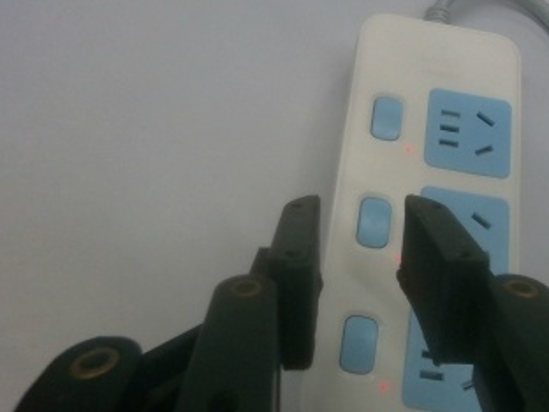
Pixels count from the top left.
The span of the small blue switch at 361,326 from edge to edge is 0.4 in.
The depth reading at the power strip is 5.9 in.
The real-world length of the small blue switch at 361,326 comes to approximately 0.7 in.
